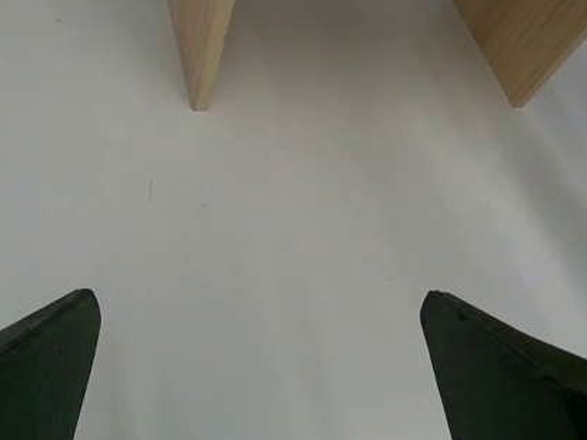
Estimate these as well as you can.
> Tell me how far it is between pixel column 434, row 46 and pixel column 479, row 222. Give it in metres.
0.250 metres
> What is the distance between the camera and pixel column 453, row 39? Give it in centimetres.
70.5 centimetres
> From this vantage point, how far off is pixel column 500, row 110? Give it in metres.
0.657 metres
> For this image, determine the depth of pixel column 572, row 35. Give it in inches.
23.3 inches
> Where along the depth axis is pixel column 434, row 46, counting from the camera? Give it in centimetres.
68.6 centimetres
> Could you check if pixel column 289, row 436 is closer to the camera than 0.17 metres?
no
